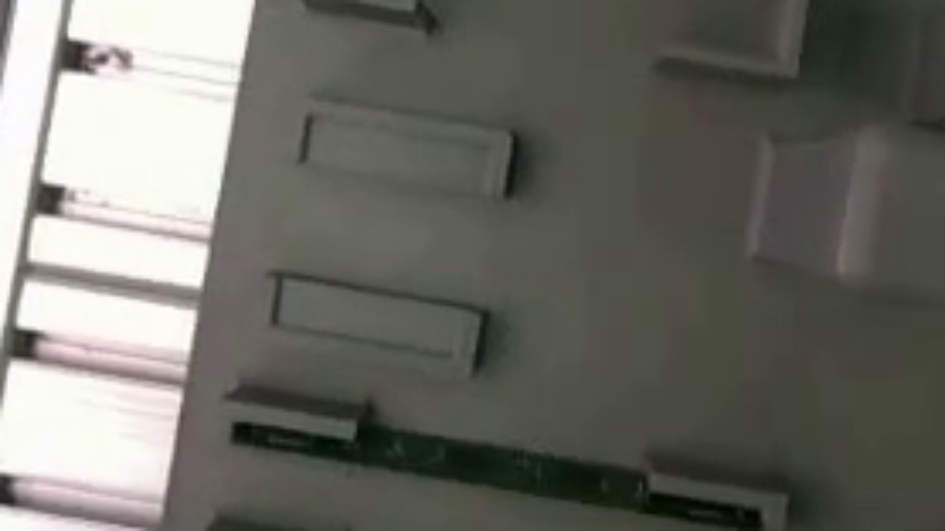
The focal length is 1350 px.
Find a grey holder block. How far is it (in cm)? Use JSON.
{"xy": [878, 209], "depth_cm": 22.5}
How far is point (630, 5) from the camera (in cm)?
36.1
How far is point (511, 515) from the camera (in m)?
0.358
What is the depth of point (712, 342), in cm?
36.0
